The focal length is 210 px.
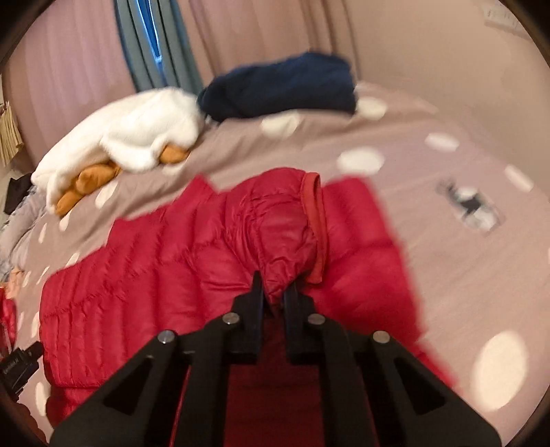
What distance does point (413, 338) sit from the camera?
3.73 inches

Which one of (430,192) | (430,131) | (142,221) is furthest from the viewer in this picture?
(430,131)

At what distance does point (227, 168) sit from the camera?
34.6 centimetres

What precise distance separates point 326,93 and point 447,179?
0.254 m

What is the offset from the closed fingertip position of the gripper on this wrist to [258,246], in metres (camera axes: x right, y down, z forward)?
(-0.012, -0.023, 0.002)

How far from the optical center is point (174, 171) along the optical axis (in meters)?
0.330

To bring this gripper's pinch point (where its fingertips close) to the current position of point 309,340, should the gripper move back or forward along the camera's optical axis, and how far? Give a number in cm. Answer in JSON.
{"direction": "back", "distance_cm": 5.9}

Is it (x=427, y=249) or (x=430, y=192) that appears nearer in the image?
(x=427, y=249)

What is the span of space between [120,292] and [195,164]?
0.243 meters

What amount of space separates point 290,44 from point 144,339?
1.282 meters

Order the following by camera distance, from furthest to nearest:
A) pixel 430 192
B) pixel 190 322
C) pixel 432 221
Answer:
pixel 430 192 → pixel 432 221 → pixel 190 322

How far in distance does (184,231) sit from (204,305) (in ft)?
0.292

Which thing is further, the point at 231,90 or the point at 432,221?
the point at 231,90

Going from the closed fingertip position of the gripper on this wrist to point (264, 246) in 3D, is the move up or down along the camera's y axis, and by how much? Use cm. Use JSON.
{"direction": "up", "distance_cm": 2.4}

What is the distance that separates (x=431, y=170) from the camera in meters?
0.238

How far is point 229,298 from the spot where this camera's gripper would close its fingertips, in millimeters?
40

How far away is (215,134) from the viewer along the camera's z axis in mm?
359

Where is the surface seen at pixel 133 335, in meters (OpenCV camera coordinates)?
(-0.116, 0.089, 0.125)

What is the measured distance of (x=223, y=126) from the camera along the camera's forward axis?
37.5 centimetres

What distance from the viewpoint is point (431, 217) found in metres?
0.184

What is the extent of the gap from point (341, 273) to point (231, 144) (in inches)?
11.56

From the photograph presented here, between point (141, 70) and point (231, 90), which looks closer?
point (231, 90)

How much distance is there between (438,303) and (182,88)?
48.34 inches

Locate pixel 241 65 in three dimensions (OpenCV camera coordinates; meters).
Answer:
(-0.183, -0.837, 0.861)

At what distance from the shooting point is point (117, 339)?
0.404ft

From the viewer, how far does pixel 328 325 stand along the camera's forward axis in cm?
7.3

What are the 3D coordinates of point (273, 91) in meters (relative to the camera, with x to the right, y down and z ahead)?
(-0.005, -0.255, 0.345)
